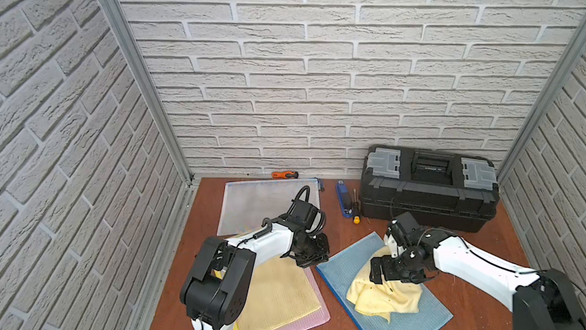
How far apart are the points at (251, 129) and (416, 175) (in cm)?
56.8
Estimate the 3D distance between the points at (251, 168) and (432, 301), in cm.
78.6
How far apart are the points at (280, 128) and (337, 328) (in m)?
0.656
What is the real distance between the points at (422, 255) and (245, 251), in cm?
34.5
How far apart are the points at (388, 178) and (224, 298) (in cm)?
62.5
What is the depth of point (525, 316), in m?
0.468
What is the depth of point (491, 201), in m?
0.951
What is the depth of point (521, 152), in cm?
113.2
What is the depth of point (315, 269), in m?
0.976
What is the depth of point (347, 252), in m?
1.021
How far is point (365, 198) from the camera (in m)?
1.020
